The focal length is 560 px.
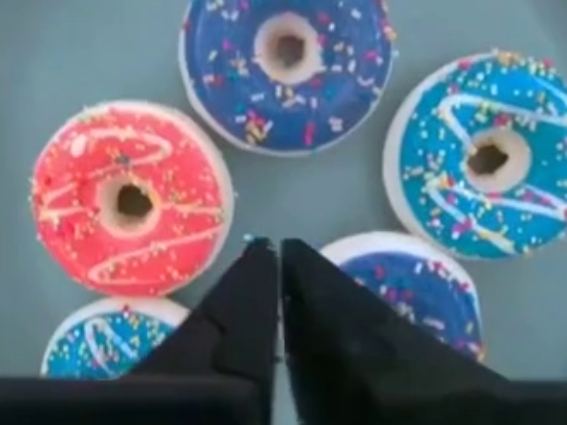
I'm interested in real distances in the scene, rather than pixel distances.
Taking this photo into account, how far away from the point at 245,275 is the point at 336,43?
5.7cm

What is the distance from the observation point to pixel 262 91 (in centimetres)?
11.8

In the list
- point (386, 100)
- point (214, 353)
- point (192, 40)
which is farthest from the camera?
point (386, 100)

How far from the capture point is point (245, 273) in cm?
9.0

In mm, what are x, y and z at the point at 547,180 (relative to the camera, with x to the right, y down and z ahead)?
(58, -7, 130)

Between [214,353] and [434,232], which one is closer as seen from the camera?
[214,353]

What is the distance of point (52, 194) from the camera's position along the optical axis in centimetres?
12.0

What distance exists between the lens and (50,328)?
143 millimetres

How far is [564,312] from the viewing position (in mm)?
154

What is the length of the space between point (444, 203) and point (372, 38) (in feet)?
0.13

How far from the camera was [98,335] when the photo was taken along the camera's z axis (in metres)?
0.13

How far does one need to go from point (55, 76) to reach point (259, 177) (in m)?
0.06

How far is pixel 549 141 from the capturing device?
0.13m

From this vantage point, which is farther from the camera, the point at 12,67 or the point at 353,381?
the point at 12,67

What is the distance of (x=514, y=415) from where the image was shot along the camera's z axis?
4.1 centimetres

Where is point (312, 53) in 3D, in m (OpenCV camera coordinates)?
(0.006, -0.035, 0.121)

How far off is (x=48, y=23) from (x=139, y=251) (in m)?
0.06
